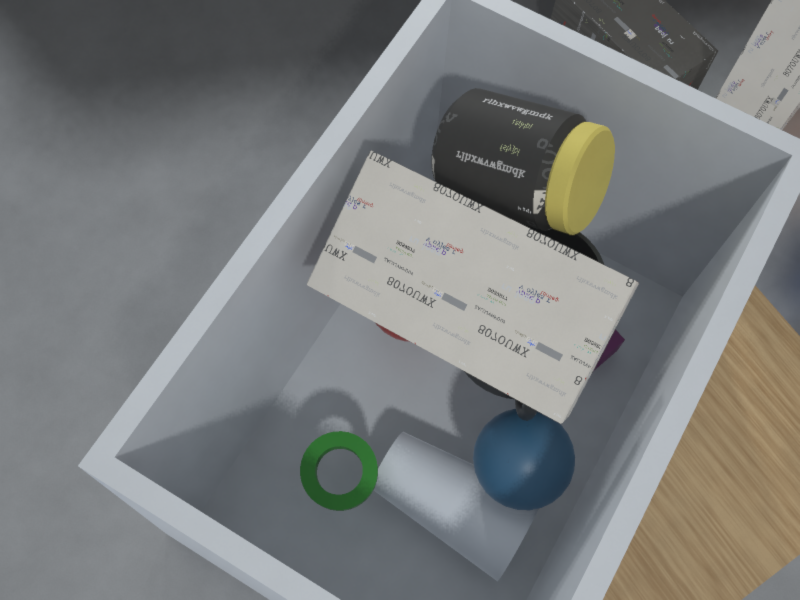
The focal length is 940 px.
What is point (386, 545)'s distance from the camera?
680 millimetres

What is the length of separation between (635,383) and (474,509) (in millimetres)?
184

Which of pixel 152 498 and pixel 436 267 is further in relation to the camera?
pixel 436 267

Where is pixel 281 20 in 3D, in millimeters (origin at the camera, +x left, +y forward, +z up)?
(109, 863, 257)

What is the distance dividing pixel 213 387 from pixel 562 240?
24.4 cm

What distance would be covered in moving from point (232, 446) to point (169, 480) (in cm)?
9.5

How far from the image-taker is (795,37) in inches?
24.90

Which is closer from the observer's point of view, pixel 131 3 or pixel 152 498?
pixel 152 498

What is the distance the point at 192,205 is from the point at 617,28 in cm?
38.0

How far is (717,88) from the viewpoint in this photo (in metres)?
0.85

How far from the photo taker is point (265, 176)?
2.622ft

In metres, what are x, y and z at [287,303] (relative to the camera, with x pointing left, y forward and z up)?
(0.074, 0.620, -0.002)

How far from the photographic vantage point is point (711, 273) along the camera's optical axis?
0.64m

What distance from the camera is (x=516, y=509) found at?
61.0cm

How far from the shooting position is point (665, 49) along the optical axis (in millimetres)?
761

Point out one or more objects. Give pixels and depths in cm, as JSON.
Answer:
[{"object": "box", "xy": [471, 286], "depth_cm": 53.5}]

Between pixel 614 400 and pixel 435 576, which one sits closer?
pixel 435 576

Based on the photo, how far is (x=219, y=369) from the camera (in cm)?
56.2
